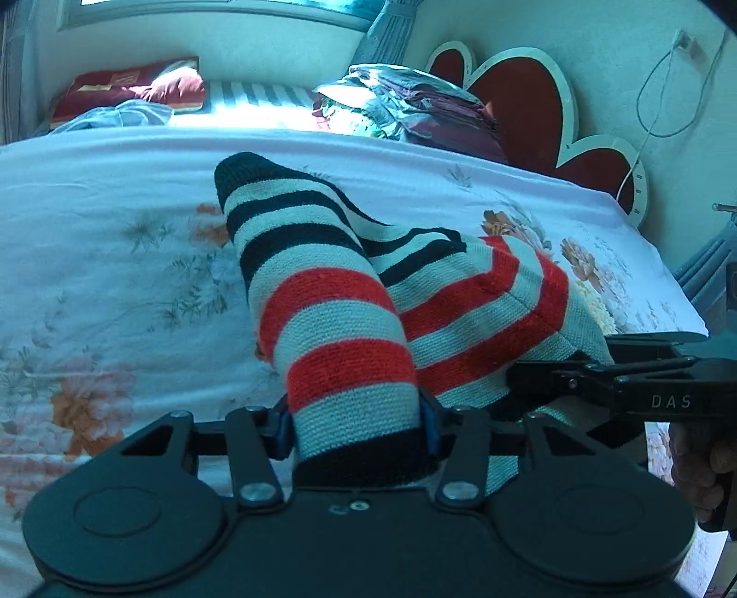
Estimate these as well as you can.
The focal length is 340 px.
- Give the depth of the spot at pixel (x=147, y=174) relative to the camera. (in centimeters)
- Estimated at 28.7cm.
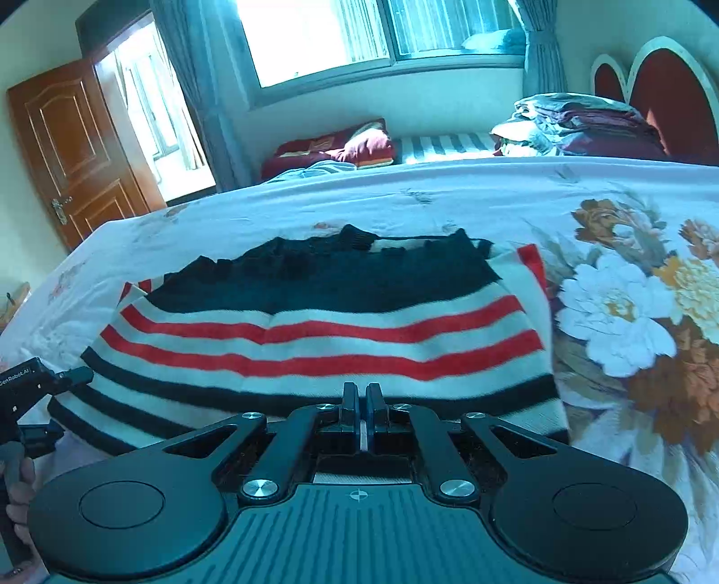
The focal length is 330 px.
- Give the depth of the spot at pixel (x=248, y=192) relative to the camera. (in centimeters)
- Estimated at 61.2cm.
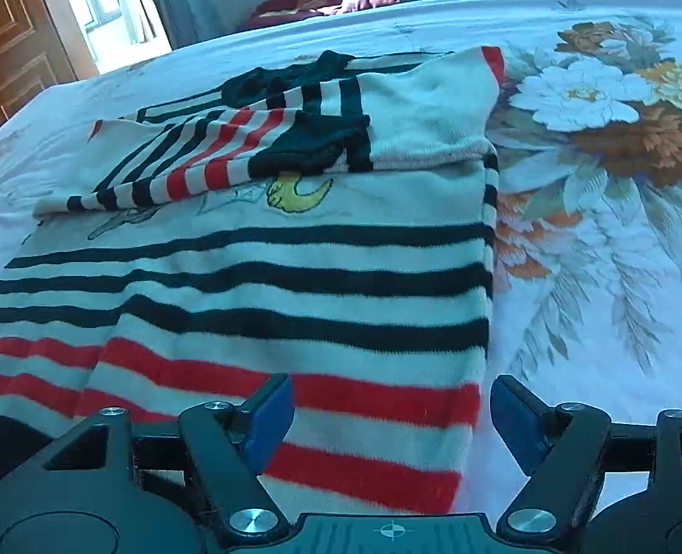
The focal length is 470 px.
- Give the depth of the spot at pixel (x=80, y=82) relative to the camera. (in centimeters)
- Estimated at 86.8cm.
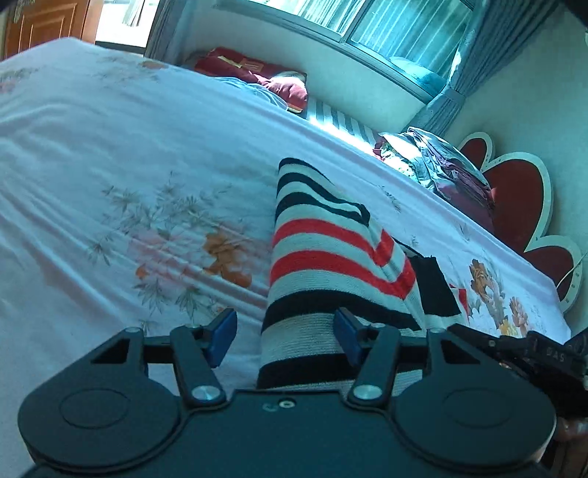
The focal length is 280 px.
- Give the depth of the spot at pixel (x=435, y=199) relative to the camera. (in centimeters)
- Estimated at 56.0cm.
